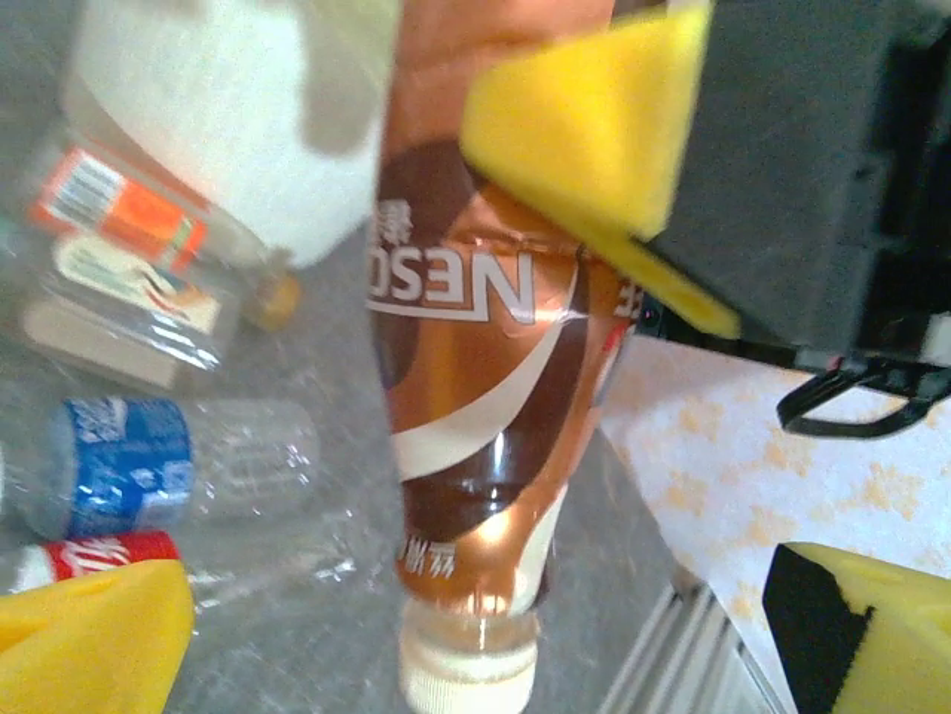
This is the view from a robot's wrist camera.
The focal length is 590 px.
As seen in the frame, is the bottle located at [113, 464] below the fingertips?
No.

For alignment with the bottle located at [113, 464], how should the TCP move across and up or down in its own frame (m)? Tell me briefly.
It's 0.152 metres left and 0.074 metres down.

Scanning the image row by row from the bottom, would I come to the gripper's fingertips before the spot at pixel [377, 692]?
No.

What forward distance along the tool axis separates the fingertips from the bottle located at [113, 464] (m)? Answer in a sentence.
The axial distance from the jaws to the bottle located at [113, 464] is 0.127 metres.

